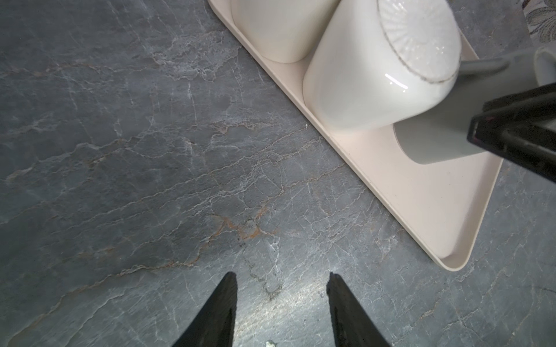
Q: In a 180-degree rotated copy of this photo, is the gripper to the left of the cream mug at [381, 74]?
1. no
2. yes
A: 1
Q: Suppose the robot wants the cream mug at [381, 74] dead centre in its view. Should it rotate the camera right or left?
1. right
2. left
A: 1
